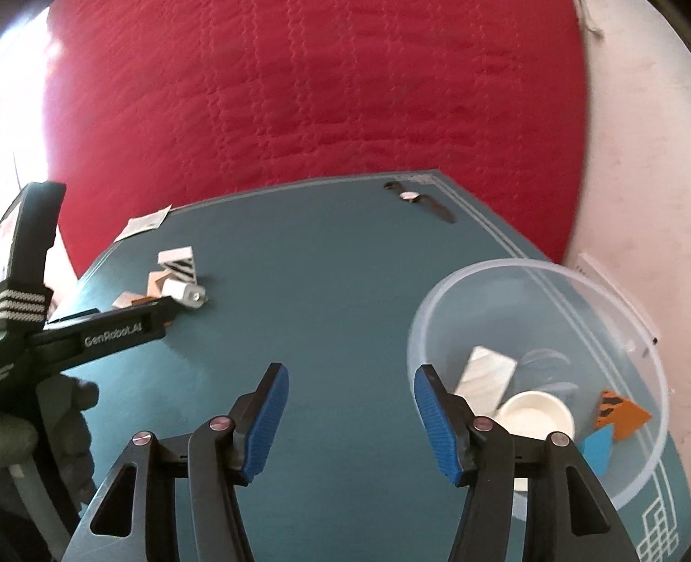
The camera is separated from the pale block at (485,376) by 6.0 inches.
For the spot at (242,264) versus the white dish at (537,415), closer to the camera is the white dish at (537,415).
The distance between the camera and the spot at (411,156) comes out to 22.6 inches.
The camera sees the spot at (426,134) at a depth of 21.5 inches.
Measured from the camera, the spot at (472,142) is 21.7 inches away.
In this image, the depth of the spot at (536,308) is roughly 8.7 inches.
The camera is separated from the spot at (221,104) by 19.1 inches.
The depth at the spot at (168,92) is 17.4 inches.
